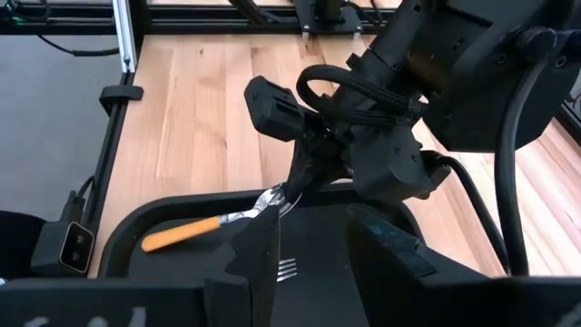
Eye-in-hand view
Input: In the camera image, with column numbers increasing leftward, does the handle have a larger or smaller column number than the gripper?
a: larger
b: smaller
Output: a: larger
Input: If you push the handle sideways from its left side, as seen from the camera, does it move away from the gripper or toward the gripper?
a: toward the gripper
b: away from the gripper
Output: a: toward the gripper
